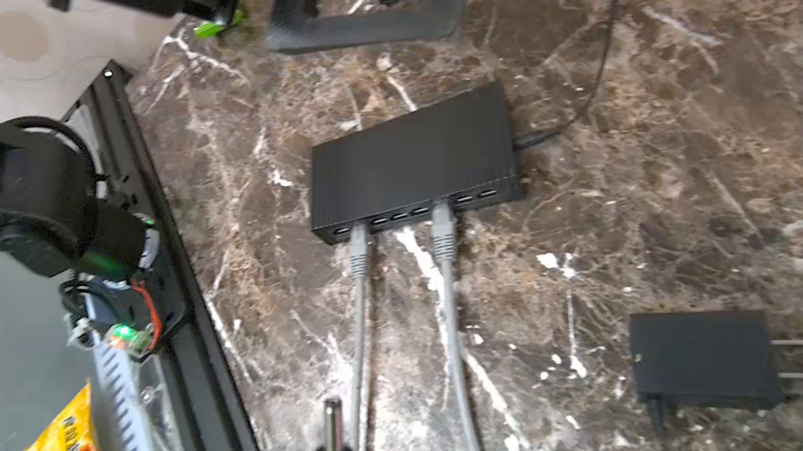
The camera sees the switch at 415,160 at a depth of 30 cm.
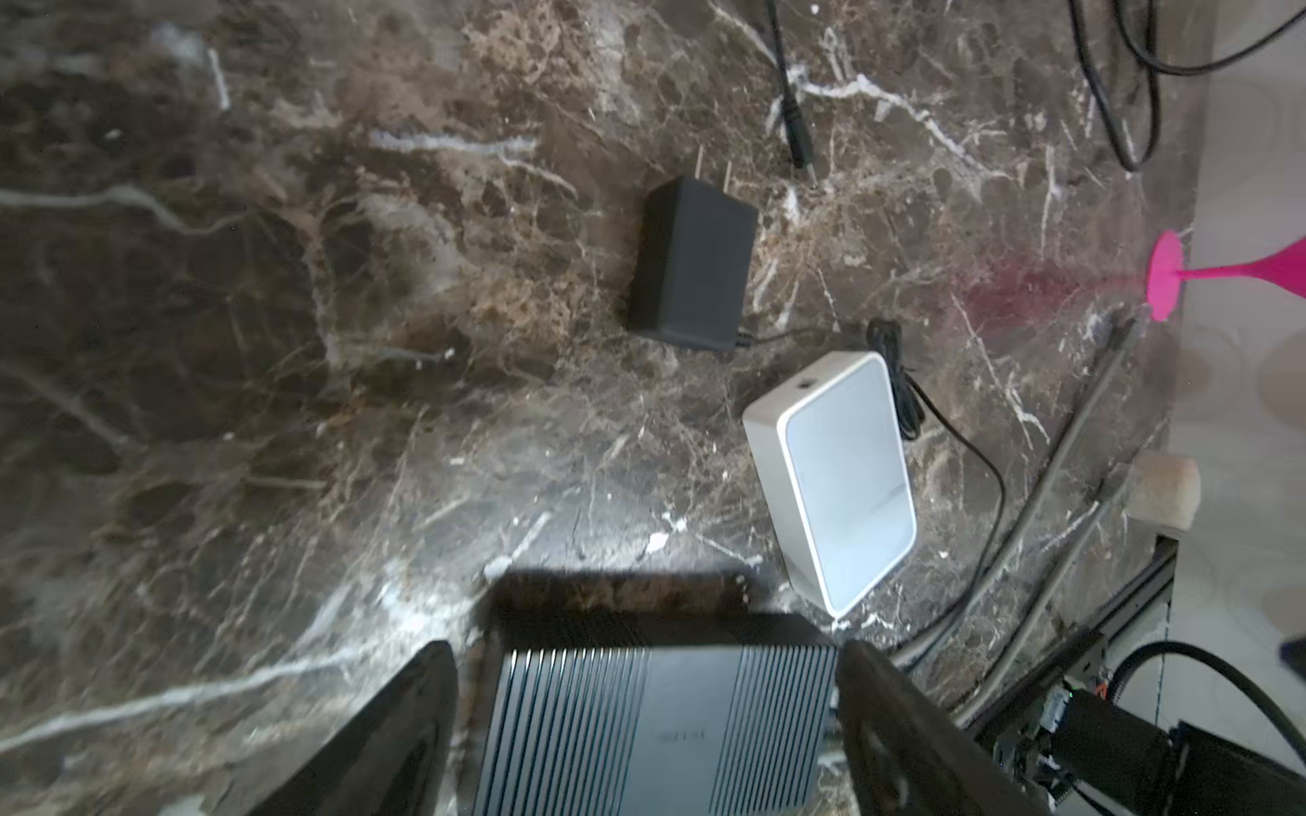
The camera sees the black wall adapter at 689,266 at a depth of 15 cm.
